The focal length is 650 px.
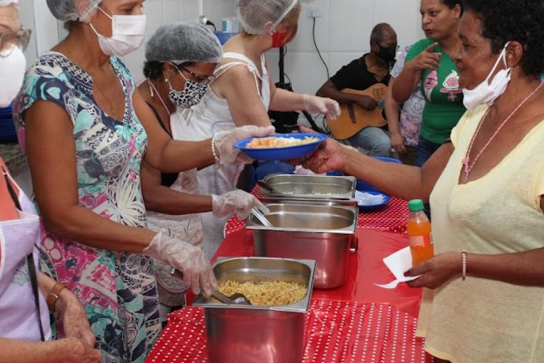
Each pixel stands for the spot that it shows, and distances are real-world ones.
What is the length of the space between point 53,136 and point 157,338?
2.39 feet

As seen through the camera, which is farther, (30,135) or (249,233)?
(249,233)

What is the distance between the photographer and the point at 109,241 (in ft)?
5.55

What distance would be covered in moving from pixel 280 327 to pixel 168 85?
1.36 meters

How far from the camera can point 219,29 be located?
5359 millimetres

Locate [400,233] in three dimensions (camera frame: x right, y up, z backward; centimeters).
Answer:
(49, -20, -252)

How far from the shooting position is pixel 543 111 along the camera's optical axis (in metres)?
1.51

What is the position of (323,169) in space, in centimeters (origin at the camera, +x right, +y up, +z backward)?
(19, 4, -237)

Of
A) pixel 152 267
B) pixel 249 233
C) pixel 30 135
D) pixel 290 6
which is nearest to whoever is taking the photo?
pixel 30 135

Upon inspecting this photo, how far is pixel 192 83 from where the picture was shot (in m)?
2.53

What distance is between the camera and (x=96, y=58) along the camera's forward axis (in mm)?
1812

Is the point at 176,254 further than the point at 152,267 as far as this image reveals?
No

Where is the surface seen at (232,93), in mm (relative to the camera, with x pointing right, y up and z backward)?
(-169, 380, -2824)

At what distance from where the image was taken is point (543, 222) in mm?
1473

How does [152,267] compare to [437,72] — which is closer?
[152,267]

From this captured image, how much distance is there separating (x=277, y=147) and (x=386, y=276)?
55cm

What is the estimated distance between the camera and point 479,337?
158 centimetres

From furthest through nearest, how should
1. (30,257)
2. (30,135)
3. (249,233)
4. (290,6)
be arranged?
(290,6), (249,233), (30,135), (30,257)

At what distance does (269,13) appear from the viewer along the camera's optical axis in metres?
3.03

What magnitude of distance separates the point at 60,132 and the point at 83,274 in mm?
407

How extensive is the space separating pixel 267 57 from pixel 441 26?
3.07 metres

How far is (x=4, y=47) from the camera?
1253 millimetres

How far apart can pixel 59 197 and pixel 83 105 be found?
9.7 inches
